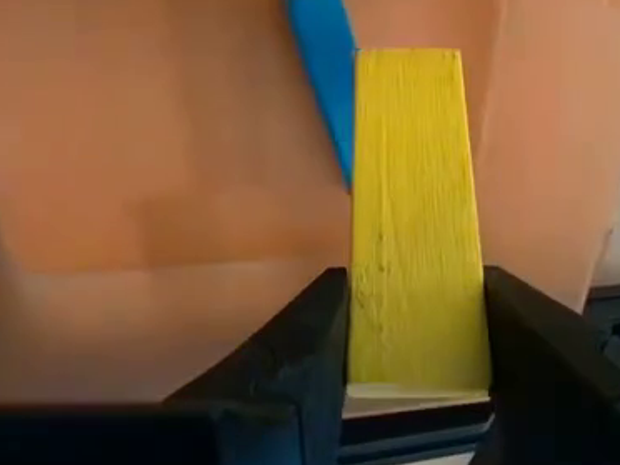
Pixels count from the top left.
### If a robot cleared objects in order of distance from the camera, farthest first, would the blue block at 320,60 be cleared before the yellow bar?
yes

### In pixel coordinates with the origin at the top-left and y increasing downward, which has the smaller y value: the blue block at 320,60 or the yellow bar?
the blue block

### Suppose the photo fades out column by column, beginning on the right. Is the orange tray at 135,152 gone before the middle of the picture?
no

### If this photo were converted to a disparity image with closer points shown lighter, which would be lighter, the blue block at 320,60 or the yellow bar?
the yellow bar

### If you spun the picture half a turn, which of the blue block at 320,60 or the yellow bar would sit lower in the frame?
the blue block

